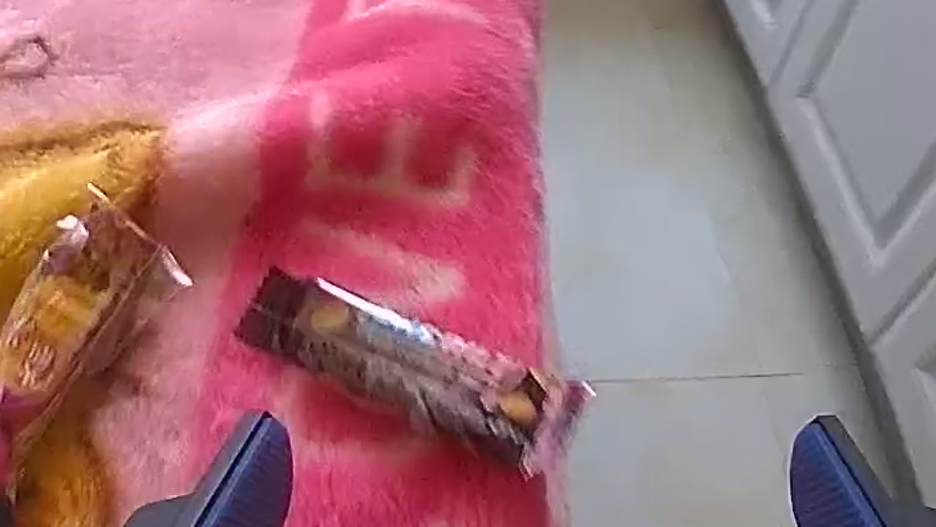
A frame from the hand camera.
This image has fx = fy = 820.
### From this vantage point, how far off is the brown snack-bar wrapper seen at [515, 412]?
about 18.1 cm

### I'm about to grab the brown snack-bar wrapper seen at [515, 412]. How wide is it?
about 2.2 cm

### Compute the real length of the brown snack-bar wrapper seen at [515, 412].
about 8.4 cm

